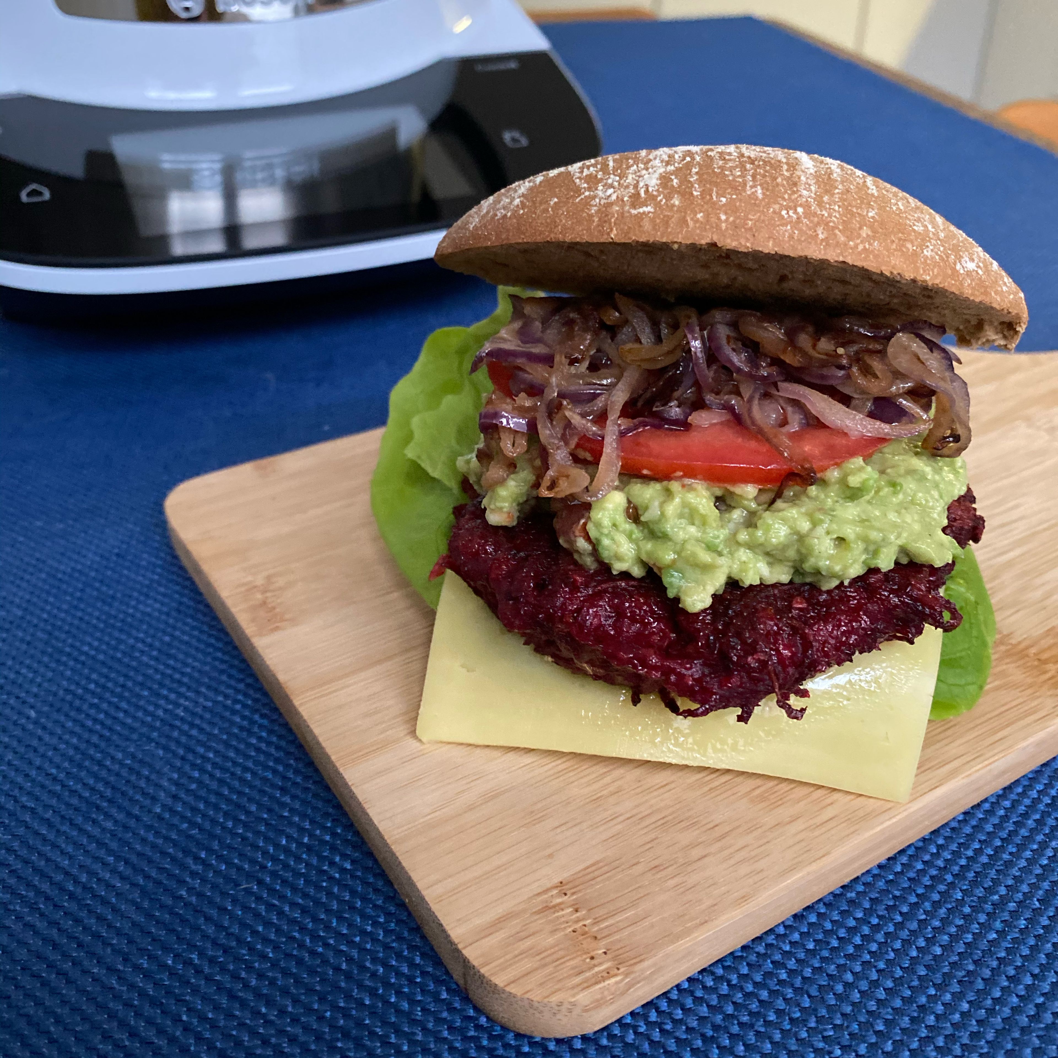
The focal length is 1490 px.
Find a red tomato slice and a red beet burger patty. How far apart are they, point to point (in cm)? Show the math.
Red tomato slice: at (717, 451), depth ≈ 27.3 cm
Red beet burger patty: at (705, 638), depth ≈ 27.0 cm
Difference across the image ≈ 3.4 cm
Depth difference = 27.3 - 27.0 = 0.3 cm
Straight-line distance = √(difference across the image² + depth difference²) = √(3.4² + 0.3²) = 3.4 cm
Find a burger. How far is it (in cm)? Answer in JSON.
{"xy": [706, 425], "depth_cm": 27.6}
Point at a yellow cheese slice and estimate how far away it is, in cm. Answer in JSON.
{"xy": [607, 720], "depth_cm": 28.4}
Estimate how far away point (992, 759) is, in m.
0.278
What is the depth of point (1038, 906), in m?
0.261
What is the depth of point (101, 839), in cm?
27.6
